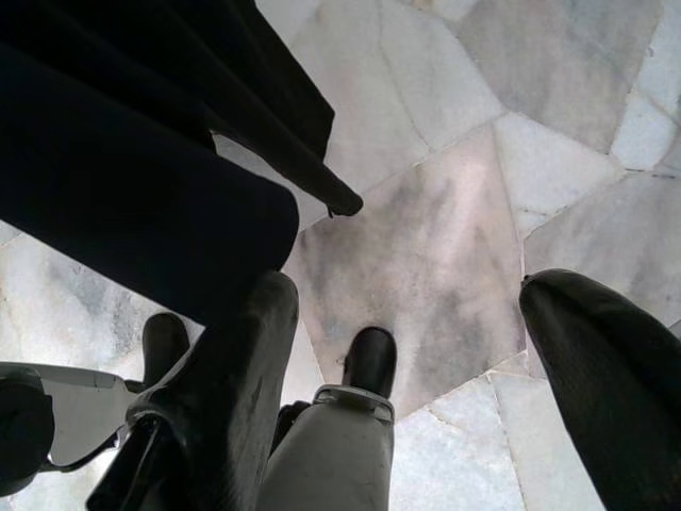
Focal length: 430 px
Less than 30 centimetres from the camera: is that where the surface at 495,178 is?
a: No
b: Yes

a

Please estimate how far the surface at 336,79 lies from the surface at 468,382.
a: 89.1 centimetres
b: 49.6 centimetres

b

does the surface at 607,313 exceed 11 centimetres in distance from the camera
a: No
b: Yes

a

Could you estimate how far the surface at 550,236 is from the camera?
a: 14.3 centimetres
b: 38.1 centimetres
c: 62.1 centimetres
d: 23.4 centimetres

c

